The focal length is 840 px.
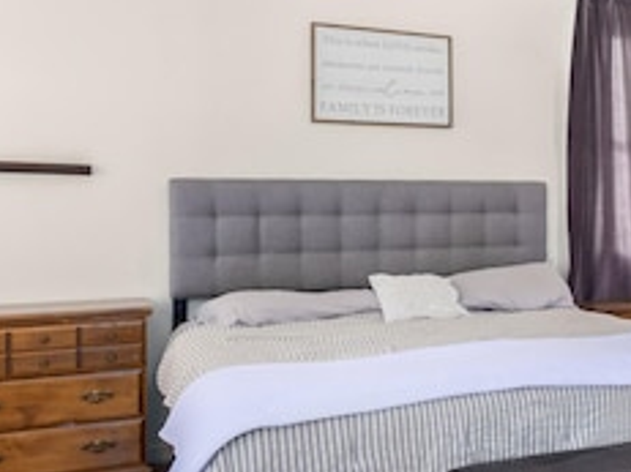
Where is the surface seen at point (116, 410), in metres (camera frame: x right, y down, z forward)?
(-0.79, 0.74, 3.88)

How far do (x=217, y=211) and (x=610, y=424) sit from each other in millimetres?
2362

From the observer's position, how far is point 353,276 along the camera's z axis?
4.47m

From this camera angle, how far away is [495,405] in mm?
2488

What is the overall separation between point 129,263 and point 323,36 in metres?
1.48

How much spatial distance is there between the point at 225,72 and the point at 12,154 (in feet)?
3.29

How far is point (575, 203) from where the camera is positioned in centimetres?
478

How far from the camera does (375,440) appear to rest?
2401 mm

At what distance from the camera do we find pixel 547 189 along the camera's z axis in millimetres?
4803

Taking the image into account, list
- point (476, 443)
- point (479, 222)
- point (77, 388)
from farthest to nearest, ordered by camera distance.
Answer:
point (479, 222), point (77, 388), point (476, 443)

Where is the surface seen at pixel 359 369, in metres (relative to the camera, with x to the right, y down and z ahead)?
(0.14, 0.40, 2.57)

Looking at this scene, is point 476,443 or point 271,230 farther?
point 271,230

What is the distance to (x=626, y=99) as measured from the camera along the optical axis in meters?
4.88

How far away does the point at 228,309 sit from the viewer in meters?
3.93

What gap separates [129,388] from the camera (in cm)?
389

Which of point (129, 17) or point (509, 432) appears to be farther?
point (129, 17)

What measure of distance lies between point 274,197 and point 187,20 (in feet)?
3.12

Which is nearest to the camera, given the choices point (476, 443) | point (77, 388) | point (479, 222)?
point (476, 443)

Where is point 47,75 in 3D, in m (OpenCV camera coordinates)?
(-1.15, -0.73, 4.25)

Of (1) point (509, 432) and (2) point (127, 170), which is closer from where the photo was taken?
(1) point (509, 432)

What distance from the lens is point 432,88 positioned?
4.65 meters

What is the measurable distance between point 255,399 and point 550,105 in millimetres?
3134

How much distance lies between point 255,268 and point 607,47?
8.06ft
